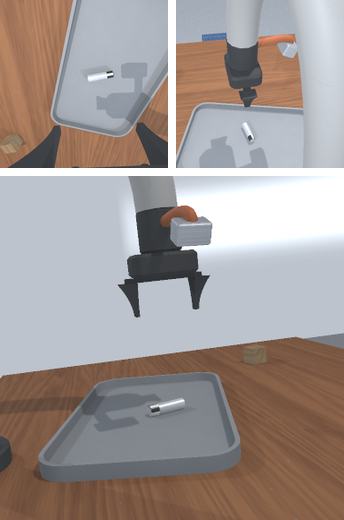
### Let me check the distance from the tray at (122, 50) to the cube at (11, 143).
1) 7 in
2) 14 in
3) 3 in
2) 14 in

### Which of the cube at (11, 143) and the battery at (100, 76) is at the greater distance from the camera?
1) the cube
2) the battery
1) the cube

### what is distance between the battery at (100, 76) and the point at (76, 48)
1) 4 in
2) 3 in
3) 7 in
2) 3 in

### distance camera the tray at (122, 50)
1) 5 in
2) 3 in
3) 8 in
3) 8 in

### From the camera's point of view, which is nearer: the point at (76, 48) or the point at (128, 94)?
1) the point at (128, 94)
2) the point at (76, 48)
2) the point at (76, 48)

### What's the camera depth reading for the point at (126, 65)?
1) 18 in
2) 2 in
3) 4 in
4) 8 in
4) 8 in

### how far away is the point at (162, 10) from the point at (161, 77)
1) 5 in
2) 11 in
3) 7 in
1) 5 in

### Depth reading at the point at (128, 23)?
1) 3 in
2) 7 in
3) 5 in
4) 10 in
2) 7 in

